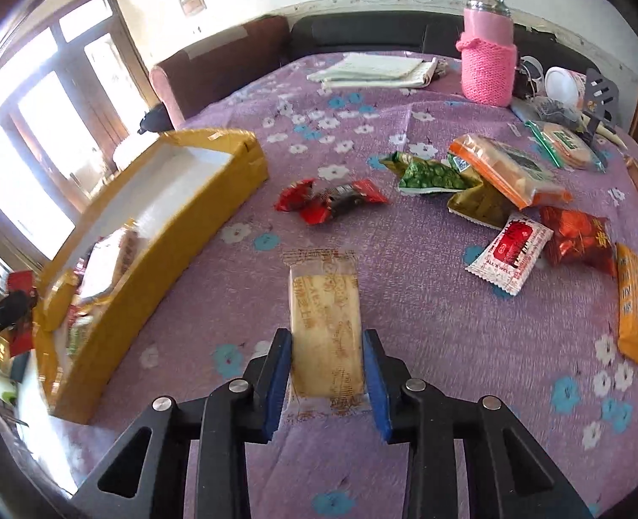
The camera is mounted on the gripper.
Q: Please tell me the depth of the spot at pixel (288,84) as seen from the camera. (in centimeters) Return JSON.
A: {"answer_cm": 40.4}
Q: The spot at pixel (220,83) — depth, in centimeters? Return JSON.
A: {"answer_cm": 111.7}
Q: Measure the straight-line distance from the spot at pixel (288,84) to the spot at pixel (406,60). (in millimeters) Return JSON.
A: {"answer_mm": 239}
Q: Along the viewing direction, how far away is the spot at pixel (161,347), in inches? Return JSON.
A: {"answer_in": 6.2}
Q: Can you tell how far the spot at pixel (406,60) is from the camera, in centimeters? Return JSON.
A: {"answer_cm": 38.6}
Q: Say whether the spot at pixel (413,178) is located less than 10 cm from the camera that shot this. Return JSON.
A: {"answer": false}
